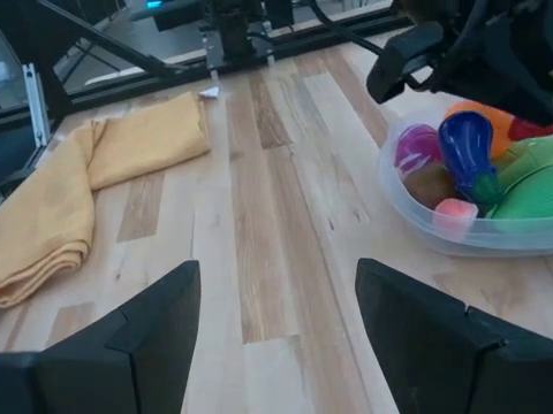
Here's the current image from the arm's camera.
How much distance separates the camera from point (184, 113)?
56.3 centimetres

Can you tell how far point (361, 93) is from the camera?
54.7 centimetres

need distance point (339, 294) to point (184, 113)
38.5 centimetres

